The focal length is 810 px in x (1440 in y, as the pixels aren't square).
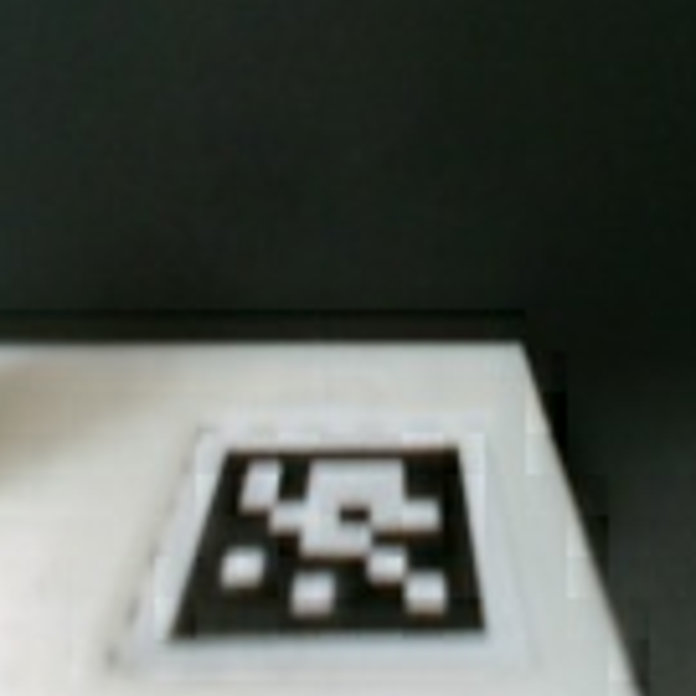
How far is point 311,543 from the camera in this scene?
64mm

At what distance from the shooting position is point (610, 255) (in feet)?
0.284

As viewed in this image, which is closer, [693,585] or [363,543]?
[363,543]

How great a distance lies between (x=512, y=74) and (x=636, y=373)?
0.077 feet

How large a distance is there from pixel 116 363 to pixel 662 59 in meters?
0.061

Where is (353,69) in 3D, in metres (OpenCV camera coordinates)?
(0.001, -0.017, 0.086)

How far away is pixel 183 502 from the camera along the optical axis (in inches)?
2.74

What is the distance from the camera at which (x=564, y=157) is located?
0.085 m

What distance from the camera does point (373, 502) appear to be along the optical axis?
6.8cm

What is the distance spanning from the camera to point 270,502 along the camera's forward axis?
0.069 meters

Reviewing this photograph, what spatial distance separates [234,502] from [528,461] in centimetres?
2.6

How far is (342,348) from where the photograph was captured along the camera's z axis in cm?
9.0

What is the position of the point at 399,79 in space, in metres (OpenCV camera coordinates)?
(0.005, -0.016, 0.086)

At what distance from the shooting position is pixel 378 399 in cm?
8.1

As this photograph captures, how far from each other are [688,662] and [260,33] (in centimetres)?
6.3

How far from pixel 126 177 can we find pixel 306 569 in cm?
3.9

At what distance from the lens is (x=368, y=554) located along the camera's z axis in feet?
0.208

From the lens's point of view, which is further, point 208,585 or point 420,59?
point 420,59

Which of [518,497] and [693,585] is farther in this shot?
[693,585]

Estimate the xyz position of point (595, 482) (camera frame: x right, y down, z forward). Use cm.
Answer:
(2.8, 0.9, 9.1)
